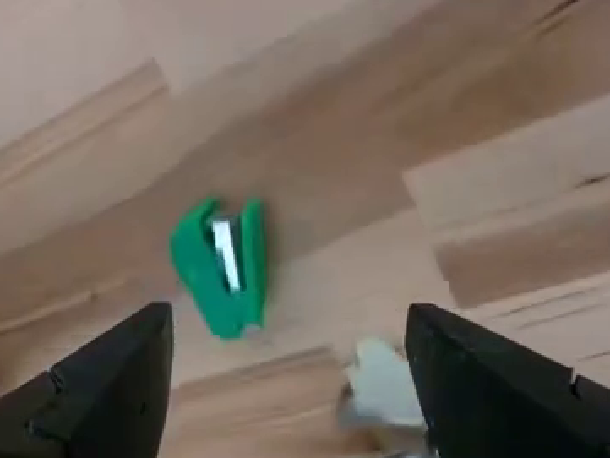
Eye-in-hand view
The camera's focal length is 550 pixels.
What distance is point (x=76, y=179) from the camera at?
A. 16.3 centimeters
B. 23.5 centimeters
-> A
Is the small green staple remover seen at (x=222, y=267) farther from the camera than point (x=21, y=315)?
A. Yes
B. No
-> B
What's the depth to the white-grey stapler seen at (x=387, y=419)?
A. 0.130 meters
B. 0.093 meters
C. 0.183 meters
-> C
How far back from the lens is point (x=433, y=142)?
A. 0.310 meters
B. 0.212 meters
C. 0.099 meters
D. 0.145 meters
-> D
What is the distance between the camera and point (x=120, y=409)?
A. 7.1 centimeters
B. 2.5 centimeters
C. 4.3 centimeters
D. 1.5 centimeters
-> A
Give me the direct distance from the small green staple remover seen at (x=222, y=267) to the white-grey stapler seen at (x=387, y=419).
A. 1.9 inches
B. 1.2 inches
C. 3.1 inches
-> C
